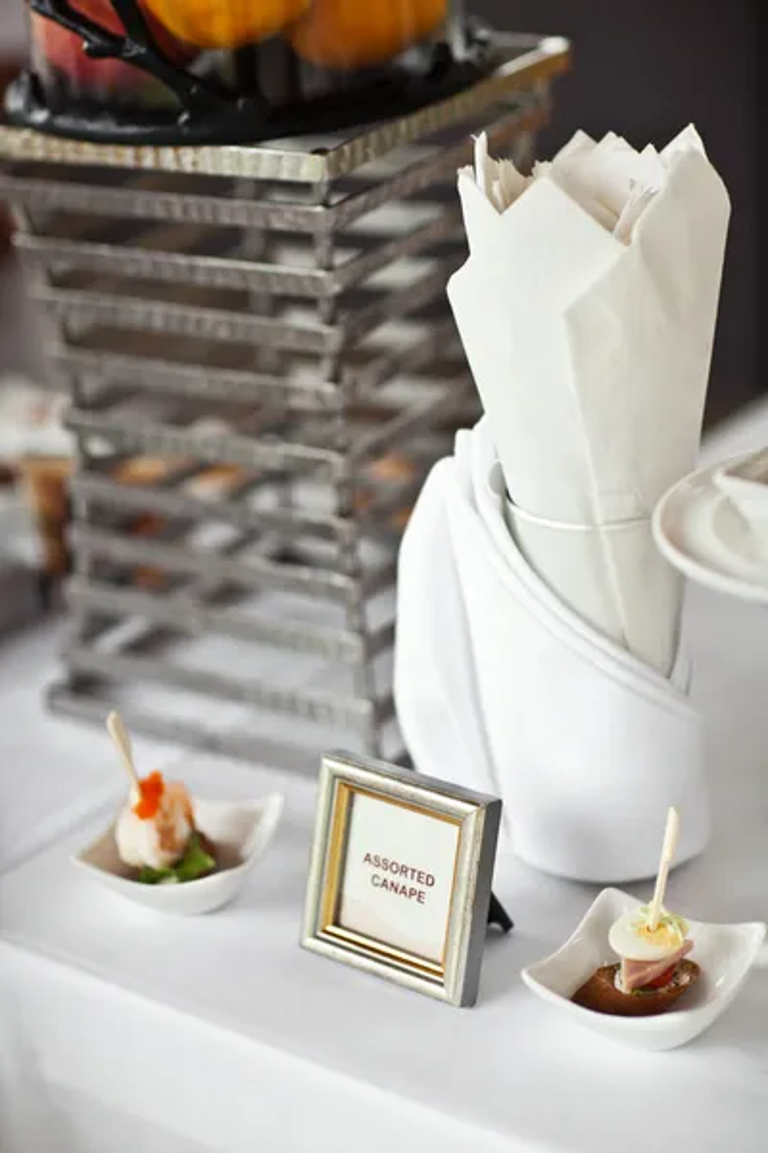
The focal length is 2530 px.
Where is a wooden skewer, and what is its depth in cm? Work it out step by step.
Position in the image: (665, 865)
Edge pixels: (651, 931), (676, 809)
Size in the image = √((676 − 651)² + (931 − 809)²) = 125 px
Physical size ≈ 4.9 cm
Depth = focal length × physical size ÷ size in the image = 2530 × 4.9 ÷ 125 = 99.2 cm
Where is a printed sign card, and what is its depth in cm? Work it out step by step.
Position in the image: (402, 875)
Edge pixels: (363, 760), (440, 998)
Size in the image = √((440 − 363)² + (998 − 760)²) = 250 px
Physical size ≈ 10.6 cm
Depth = focal length × physical size ÷ size in the image = 2530 × 10.6 ÷ 250 = 107.3 cm
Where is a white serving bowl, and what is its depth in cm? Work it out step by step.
Position in the image: (204, 892)
Edge pixels: (106, 886), (275, 829)
Size in the image = √((275 − 106)² + (886 − 829)²) = 178 px
Physical size ≈ 8.1 cm
Depth = focal length × physical size ÷ size in the image = 2530 × 8.1 ÷ 178 = 115.1 cm
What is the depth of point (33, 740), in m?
1.36
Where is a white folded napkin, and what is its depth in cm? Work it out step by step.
Position in the image: (594, 358)
Edge pixels: (586, 135), (613, 638)
Size in the image = √((613 − 586)² + (638 − 135)²) = 504 px
Physical size ≈ 20.6 cm
Depth = focal length × physical size ÷ size in the image = 2530 × 20.6 ÷ 504 = 103.4 cm
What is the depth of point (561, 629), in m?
1.08
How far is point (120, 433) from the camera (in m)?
1.31
